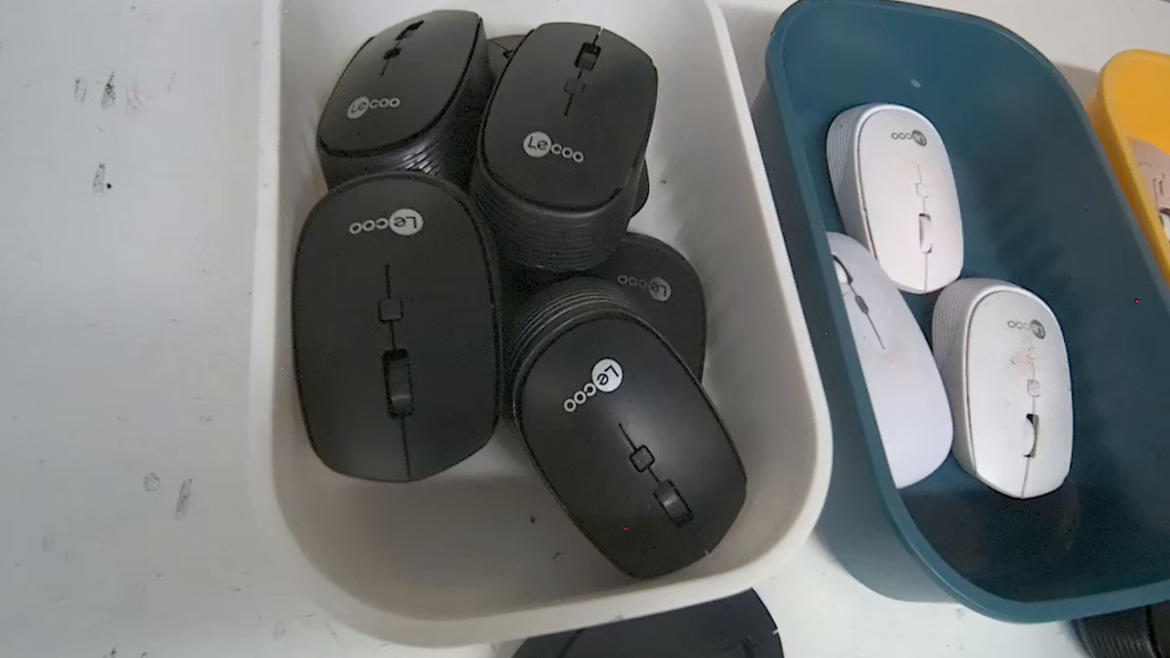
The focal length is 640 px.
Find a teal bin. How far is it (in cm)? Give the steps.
Pixel: (1135, 536)
Edges: (956, 13), (1050, 620)
Span in pixels = sqrt((1050 - 956)**2 + (620 - 13)**2) = 614 px
Actual span ~ 24.9 cm
Depth = focal length * actual span / span in pixels = 640 * 24.9 / 614 = 26.0 cm
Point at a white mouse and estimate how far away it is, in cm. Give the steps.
Pixel: (887, 155)
Edges: (874, 105), (921, 292)
Span in pixels = sqrt((921 - 874)**2 + (292 - 105)**2) = 193 px
Actual span ~ 8.8 cm
Depth = focal length * actual span / span in pixels = 640 * 8.8 / 193 = 29.2 cm
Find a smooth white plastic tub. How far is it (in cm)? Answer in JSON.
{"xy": [487, 531], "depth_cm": 22.4}
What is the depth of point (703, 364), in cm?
25.6
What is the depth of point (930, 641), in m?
0.258
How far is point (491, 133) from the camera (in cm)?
22.1
